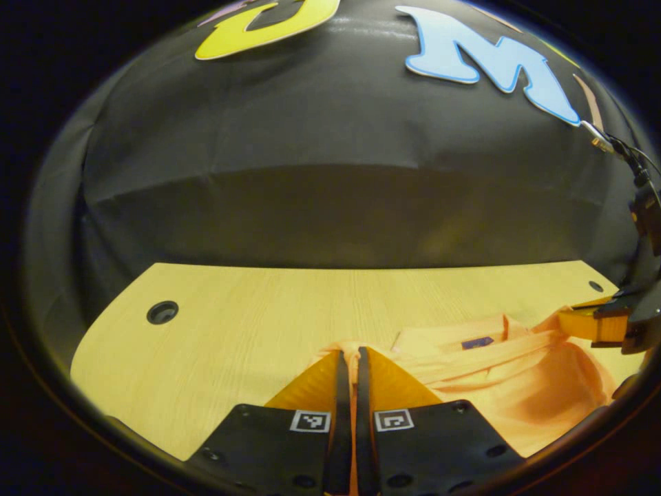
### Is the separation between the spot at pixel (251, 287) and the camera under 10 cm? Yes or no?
no

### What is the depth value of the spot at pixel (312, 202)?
around 29.1 cm

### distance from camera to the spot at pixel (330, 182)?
around 27.7 cm

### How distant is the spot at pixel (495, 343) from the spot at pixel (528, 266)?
around 27.6 cm

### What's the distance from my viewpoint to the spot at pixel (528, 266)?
around 31.0 cm

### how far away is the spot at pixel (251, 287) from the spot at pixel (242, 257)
around 7.2 cm

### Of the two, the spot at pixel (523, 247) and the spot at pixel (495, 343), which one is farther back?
the spot at pixel (523, 247)

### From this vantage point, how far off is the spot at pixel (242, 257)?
around 33.9 cm

